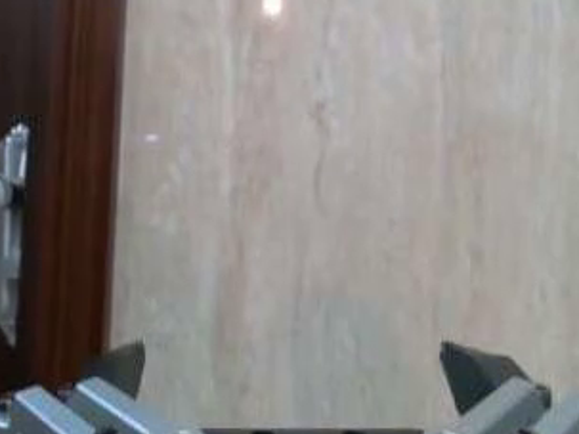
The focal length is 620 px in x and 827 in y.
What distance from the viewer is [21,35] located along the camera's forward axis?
56.3cm

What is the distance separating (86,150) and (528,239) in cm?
32.8

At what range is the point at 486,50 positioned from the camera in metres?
0.467

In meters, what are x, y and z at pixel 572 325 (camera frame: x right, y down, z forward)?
(0.205, 0.058, 0.466)

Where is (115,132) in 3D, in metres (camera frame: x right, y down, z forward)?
(-0.128, -0.047, 0.447)

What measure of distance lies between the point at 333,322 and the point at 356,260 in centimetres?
3.8

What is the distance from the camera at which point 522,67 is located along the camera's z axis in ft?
1.533

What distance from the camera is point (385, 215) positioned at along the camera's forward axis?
466 mm

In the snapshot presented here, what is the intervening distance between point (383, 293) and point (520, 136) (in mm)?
135

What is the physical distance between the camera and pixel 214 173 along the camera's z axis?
0.466 meters

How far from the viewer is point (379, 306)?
465mm

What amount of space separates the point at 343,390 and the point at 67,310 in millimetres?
204

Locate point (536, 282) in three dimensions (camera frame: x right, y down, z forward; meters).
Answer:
(0.180, 0.035, 0.466)

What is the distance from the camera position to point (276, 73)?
1.532ft

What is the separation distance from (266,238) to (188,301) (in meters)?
0.068

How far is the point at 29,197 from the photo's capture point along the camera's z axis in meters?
0.459

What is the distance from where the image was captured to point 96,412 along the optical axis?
0.148m

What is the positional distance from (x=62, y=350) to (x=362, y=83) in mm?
264
